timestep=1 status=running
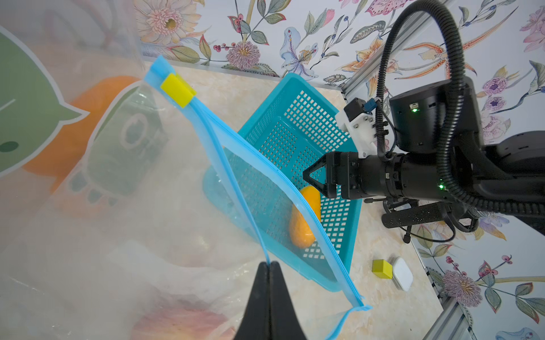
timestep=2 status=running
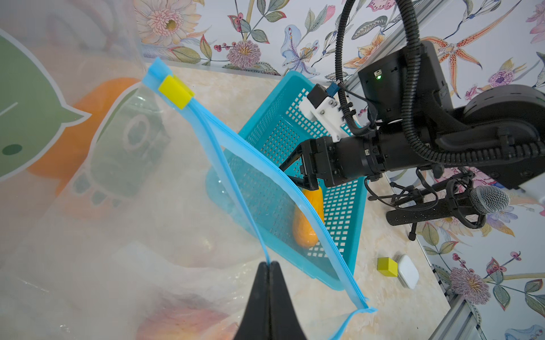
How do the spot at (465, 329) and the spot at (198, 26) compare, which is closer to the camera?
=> The spot at (198, 26)
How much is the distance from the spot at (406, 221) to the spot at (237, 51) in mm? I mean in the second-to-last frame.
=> 601 mm
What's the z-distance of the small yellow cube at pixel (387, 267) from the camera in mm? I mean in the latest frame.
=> 440 mm
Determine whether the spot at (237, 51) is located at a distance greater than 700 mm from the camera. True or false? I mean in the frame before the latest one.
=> False
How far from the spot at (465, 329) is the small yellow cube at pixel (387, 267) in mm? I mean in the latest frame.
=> 327 mm
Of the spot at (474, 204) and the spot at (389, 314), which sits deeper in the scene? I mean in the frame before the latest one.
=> The spot at (389, 314)
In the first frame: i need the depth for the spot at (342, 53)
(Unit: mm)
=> 616 mm
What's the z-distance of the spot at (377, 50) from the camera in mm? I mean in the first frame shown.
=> 654 mm
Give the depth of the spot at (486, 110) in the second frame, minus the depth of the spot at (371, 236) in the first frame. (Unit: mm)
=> -341 mm
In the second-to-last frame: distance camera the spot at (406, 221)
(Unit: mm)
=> 499 mm
